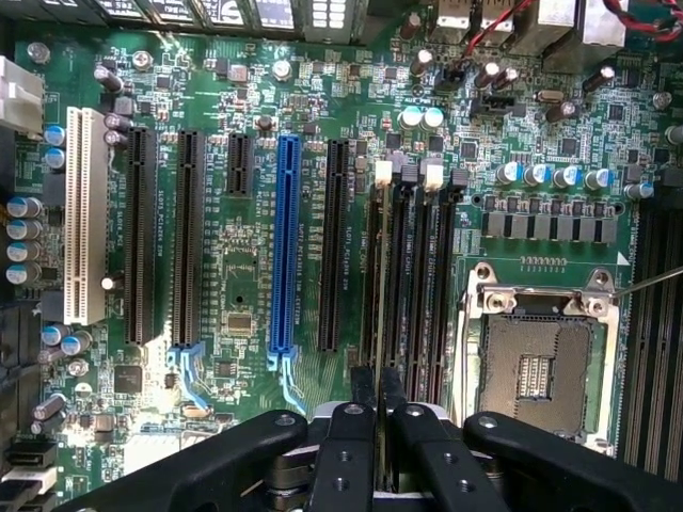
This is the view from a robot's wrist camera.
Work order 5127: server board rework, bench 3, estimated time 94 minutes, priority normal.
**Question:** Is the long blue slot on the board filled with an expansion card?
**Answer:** No, the long blue slot is empty.

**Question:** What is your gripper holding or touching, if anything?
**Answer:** My gripper is holding a thin, upright piece that looks like a memory module, seen edge-on.

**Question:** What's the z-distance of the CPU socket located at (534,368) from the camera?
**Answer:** approximately 7.5 in

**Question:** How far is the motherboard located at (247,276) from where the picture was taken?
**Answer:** approximately 7.2 in

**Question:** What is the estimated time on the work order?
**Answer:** 94 minutes

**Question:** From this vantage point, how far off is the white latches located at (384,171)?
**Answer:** approximately 6.6 in

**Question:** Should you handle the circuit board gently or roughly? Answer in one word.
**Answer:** Gently

